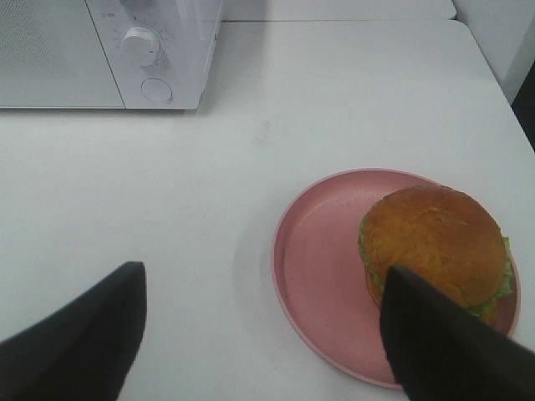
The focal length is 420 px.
With the pink plate at pixel <329, 308> as the reference, is the round button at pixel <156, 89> to its left or right in the image?
Answer: left
Measured against the burger, does the round button sit left or right in the frame?
Answer: left
Is the round button thinner than 8 cm across?
Answer: yes
To get to the pink plate at pixel <329, 308>, what vertical direction in the photo does the burger need to move in?
Answer: down
